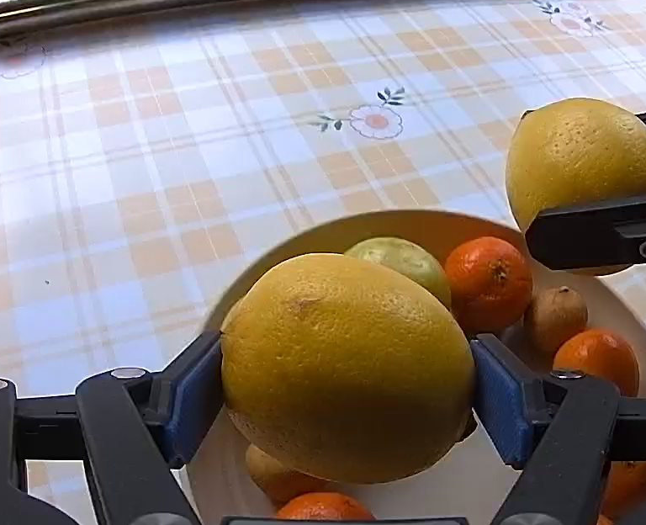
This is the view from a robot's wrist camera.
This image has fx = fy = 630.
In this photo, of the checked tablecloth at pixel 22,166 and the large yellow citrus fruit at pixel 347,368, the more distant one is the checked tablecloth.
Measured from the camera, the farther of the brown kiwi at pixel 556,315 and the point at 211,204 is the point at 211,204.
The picture puts the point at 408,395 at a depth of thirteen centimetres.
The point at 160,267 sits twenty-seven centimetres from the camera.
